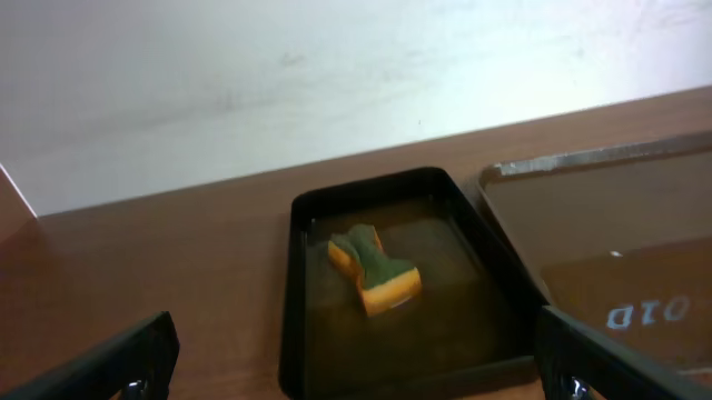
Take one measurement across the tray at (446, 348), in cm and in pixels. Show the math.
Physical span ≈ 20.1 cm
Edge pixels: (287, 283), (522, 283)
Apparent span = 522 − 287 = 235 px
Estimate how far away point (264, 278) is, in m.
0.384
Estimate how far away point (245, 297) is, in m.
0.365
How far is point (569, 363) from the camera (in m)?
0.080
